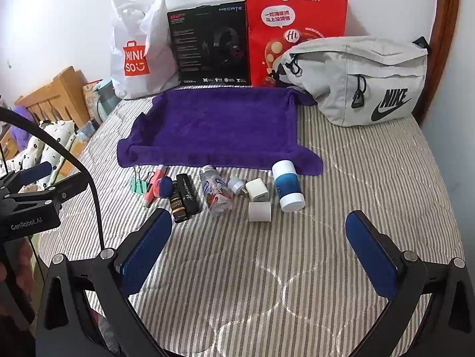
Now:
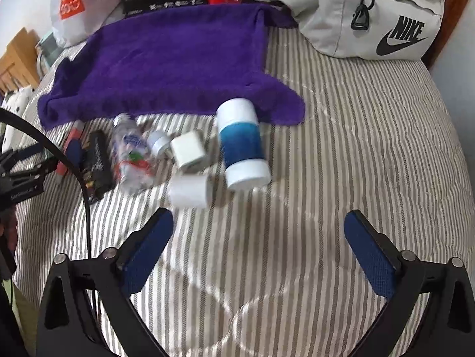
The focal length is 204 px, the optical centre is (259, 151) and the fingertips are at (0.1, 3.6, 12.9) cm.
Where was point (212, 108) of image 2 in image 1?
[267, 165]
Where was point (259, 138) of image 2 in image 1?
[298, 182]
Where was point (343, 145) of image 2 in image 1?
[347, 185]
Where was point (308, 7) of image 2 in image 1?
[323, 92]
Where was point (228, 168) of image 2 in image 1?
[281, 199]
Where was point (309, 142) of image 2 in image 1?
[326, 184]
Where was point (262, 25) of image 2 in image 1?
[293, 107]
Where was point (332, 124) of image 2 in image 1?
[340, 173]
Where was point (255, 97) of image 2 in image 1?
[293, 159]
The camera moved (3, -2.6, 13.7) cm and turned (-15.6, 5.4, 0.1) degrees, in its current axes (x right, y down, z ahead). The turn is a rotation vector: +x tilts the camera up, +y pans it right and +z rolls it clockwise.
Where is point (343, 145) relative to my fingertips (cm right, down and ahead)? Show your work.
Match in image 1: (347, 185)
Lens distortion: too large to triangulate
Depth: about 20.2 cm
Right of the camera: about 8.9 cm
Down from the camera: about -0.6 cm
From the fingertips = (right, down, depth) - fingertips = (8.9, -0.6, 20.2) - (0.1, 3.6, 12.9) = (8.8, -4.2, 7.3) cm
Between the fingers? no
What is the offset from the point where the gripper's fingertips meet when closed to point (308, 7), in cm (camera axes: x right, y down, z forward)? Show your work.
Match in image 1: (323, 92)
Lens distortion: too large to triangulate
Depth: about 22.8 cm
Right of the camera: about 6.9 cm
Down from the camera: about -20.0 cm
From the fingertips = (right, down, depth) - fingertips = (6.9, -20.0, 22.8) - (0.1, 3.6, 12.9) = (6.8, -23.6, 9.9) cm
Between the fingers? no
